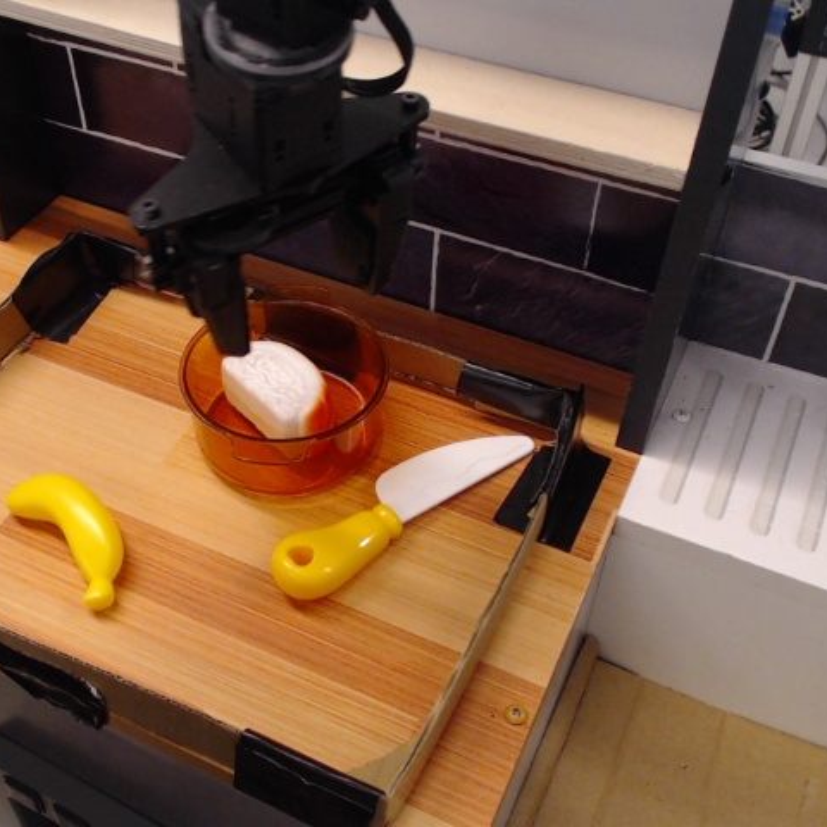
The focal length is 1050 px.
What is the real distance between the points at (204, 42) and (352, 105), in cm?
5.7
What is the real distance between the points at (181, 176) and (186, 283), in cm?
3.3
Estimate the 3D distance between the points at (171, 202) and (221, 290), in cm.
3.1
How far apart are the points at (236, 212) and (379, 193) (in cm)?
4.6
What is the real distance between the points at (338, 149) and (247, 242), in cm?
4.1
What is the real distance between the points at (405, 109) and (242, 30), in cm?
7.3
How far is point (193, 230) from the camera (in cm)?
31.4
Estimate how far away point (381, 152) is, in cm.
33.7
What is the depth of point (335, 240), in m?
0.378
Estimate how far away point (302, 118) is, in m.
0.295
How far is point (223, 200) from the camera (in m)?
0.306
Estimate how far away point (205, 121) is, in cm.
32.2
